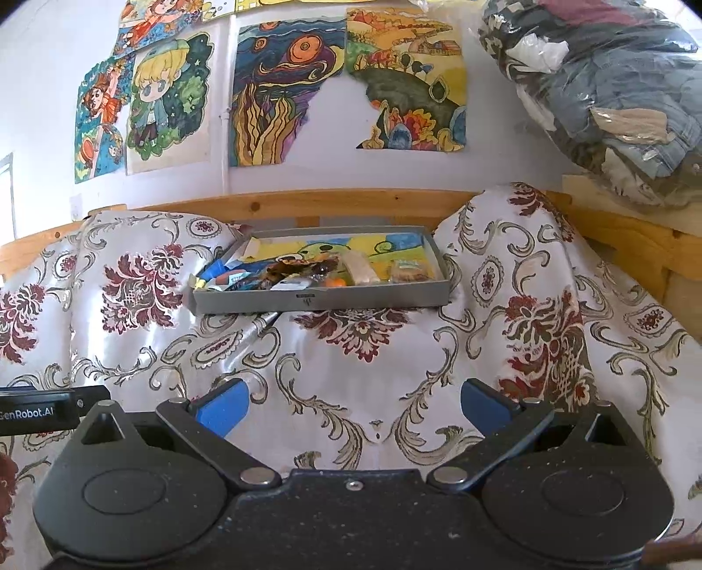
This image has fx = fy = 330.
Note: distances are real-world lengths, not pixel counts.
### What's the straight distance from point (x=105, y=384) over to point (x=614, y=317)? Roughly is fine.
0.59 m

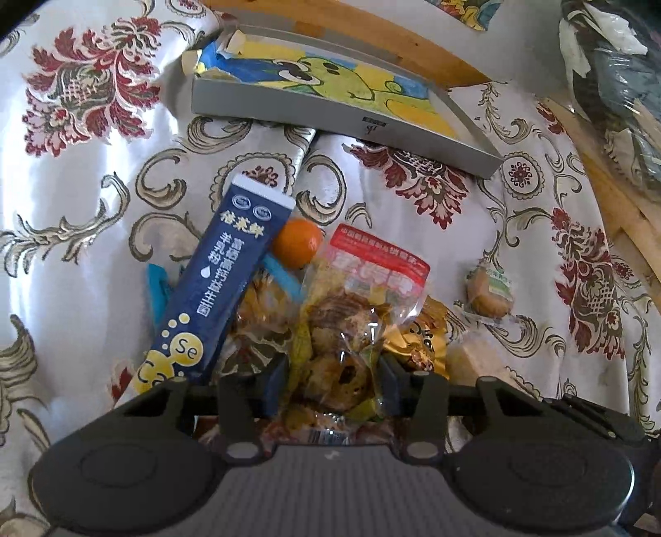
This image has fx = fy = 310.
### What's the straight distance from point (x=141, y=263) over to point (x=475, y=238)? Roughly is fine.
0.31 m

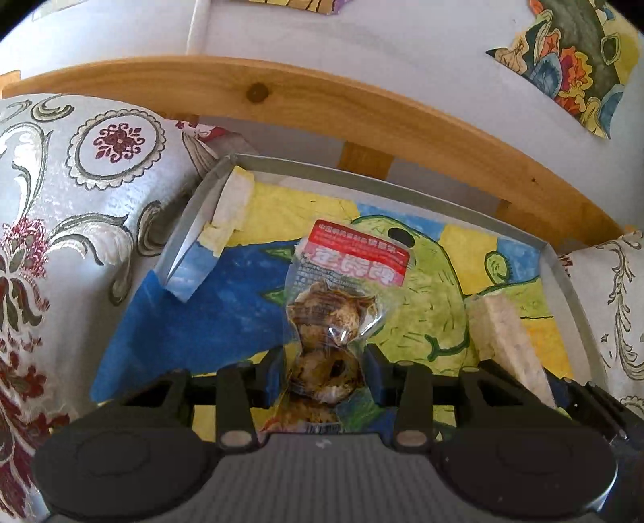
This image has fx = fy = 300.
### What's the straight distance from point (x=485, y=197) over to point (x=385, y=310)? Roughly is fine.
0.21 m

